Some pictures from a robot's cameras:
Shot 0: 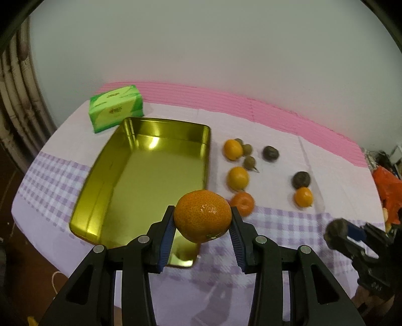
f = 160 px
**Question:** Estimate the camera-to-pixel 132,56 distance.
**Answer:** about 38.9 centimeters

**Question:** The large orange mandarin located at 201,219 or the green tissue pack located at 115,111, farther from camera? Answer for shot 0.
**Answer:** the green tissue pack

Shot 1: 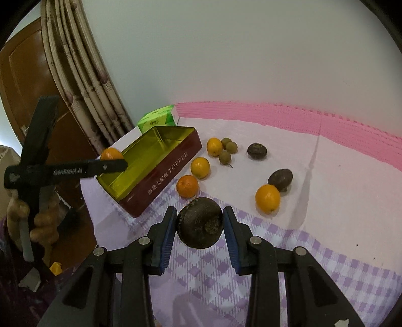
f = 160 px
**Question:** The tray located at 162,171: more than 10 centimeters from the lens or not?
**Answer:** yes

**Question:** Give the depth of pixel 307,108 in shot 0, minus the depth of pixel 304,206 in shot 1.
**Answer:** 25.9 centimeters

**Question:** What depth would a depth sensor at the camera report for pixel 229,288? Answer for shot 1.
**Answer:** about 13.8 centimeters

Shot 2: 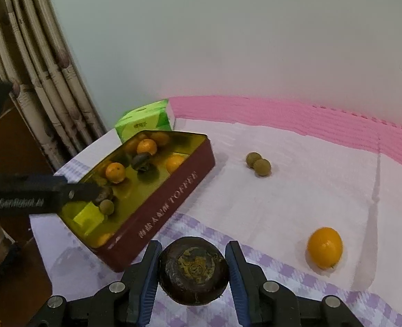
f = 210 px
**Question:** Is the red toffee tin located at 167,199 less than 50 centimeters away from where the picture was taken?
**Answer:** yes

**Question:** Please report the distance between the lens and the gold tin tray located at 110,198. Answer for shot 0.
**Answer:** about 21.7 centimeters

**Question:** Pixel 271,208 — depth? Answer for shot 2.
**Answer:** about 24.8 centimeters

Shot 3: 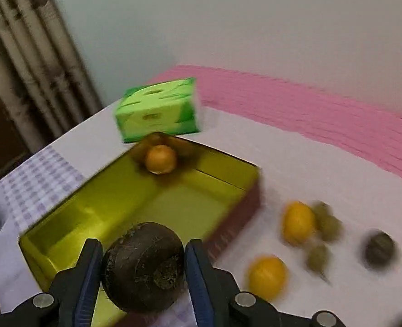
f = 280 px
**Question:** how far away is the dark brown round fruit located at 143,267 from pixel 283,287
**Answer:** about 15.7 centimeters

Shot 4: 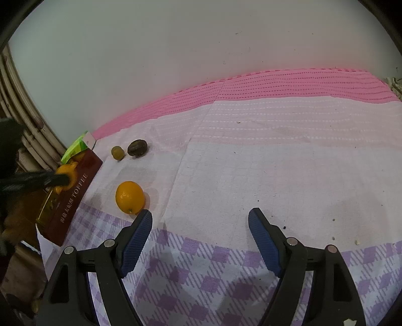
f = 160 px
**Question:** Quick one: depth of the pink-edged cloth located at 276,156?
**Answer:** about 14.8 centimeters

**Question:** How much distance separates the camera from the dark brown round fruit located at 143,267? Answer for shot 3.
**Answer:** about 10.3 centimeters

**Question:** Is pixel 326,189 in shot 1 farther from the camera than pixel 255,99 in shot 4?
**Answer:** no

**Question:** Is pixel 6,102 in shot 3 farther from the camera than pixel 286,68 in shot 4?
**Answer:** yes

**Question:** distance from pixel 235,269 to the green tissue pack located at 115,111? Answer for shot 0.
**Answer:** about 37.6 centimeters

